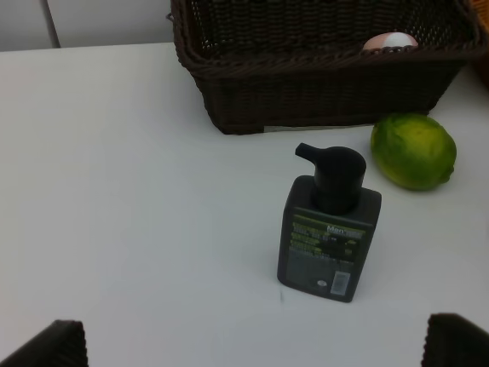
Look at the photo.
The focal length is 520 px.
- If the green citrus were spun around to face directly toward the dark bottle at column 331, row 215, which side of the picture would it be facing, right or left?
a) left b) right
- a
- To blur out the dark bottle at column 331, row 215 for privacy, which half of the image should I blur, right or left?
a) right b) left
- a
